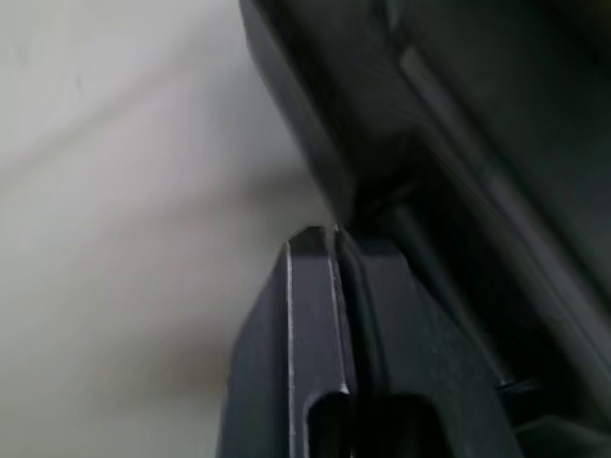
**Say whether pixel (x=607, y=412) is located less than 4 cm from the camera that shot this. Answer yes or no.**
no

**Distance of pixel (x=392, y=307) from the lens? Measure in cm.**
6.8 cm

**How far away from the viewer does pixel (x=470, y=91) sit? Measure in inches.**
3.7 in

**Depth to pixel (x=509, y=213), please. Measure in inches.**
3.3 in

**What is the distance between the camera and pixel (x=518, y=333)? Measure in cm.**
8.0 cm

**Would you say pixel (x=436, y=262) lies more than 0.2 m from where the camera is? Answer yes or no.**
no

